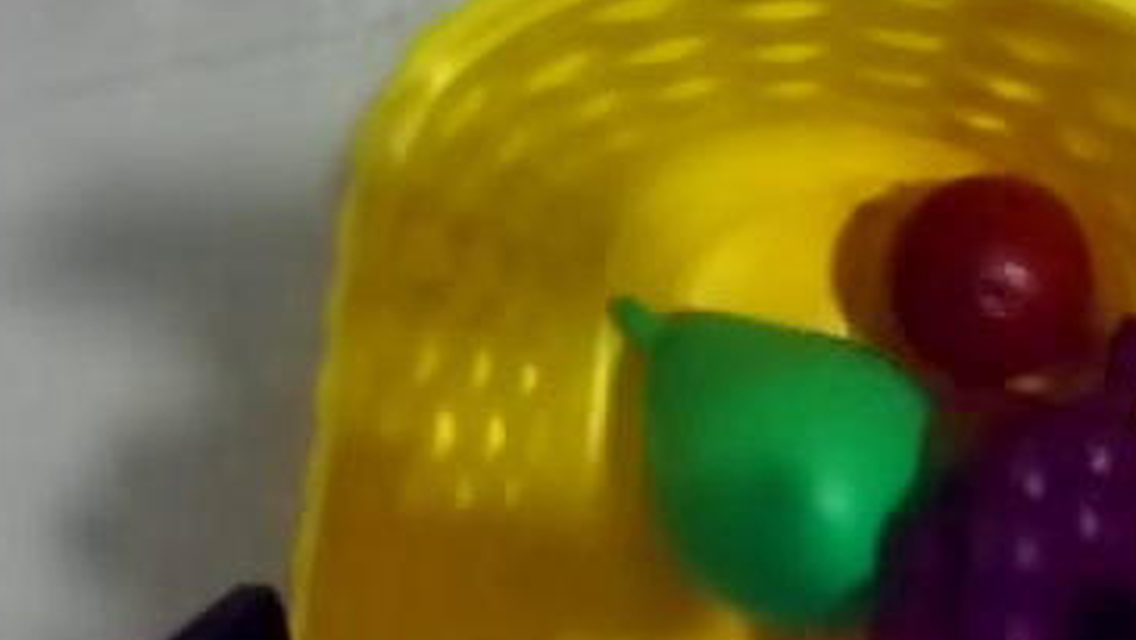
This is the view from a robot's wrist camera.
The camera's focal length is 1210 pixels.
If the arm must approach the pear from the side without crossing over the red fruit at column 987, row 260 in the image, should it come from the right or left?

Left.

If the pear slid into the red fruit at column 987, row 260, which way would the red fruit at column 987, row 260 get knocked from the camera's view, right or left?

Right.

